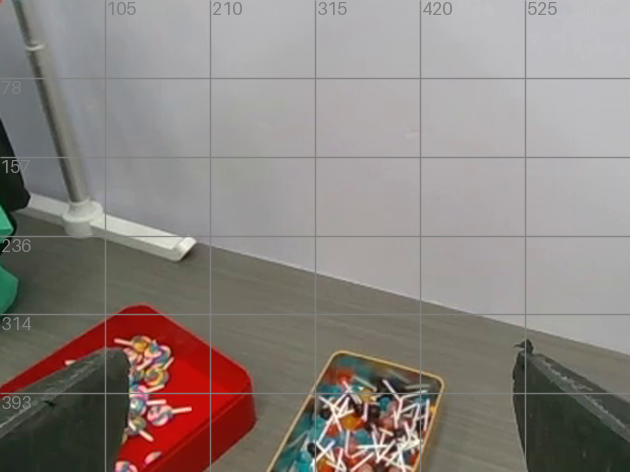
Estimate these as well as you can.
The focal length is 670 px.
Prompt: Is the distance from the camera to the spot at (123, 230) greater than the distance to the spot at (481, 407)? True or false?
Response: true

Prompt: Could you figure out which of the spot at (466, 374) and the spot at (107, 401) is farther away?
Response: the spot at (466, 374)

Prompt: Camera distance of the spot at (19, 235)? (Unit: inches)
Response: ~36.9 inches

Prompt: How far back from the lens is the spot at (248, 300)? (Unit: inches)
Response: ~31.7 inches

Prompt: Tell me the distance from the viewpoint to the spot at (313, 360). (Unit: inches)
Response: ~28.2 inches

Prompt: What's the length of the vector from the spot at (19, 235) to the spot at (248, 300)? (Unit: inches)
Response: ~14.4 inches

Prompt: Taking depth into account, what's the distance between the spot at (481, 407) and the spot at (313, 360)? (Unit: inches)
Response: ~7.3 inches

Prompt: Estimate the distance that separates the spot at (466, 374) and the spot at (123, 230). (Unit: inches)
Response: ~19.4 inches

